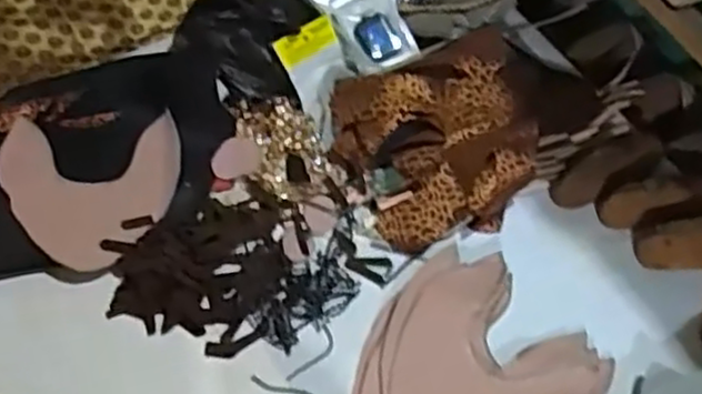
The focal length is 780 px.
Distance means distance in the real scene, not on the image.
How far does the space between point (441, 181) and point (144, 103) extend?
317 mm

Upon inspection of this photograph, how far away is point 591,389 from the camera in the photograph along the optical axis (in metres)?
0.68

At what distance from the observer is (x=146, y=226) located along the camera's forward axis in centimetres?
73.9

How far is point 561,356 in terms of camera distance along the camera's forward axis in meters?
0.69

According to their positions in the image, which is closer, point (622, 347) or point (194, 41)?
point (622, 347)

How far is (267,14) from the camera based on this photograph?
2.681 feet

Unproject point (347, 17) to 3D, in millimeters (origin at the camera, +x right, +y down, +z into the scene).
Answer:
(-4, -197, 847)

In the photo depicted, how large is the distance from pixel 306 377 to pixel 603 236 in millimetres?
326

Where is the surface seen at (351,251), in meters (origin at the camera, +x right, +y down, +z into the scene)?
(0.001, 0.053, 0.760)

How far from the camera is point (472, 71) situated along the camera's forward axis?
0.78 meters

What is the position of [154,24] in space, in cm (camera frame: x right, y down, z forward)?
(-24.0, -21.1, 95.6)

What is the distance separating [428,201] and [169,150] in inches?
10.27

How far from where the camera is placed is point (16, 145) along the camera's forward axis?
76.8 cm

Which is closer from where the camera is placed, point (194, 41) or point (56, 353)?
point (56, 353)

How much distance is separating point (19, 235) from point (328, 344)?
0.988ft

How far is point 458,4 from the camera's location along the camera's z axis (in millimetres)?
851

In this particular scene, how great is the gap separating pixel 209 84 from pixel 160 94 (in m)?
0.06

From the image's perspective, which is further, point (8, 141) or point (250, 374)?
point (8, 141)

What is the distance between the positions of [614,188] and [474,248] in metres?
0.16

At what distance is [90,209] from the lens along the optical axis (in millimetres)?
738

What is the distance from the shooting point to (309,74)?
0.79m
